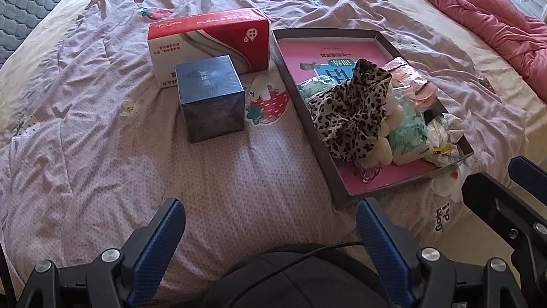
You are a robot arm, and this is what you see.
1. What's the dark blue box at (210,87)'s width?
Something like 7.2 centimeters.
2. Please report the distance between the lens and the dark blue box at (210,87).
Depth: 28.9 centimeters.
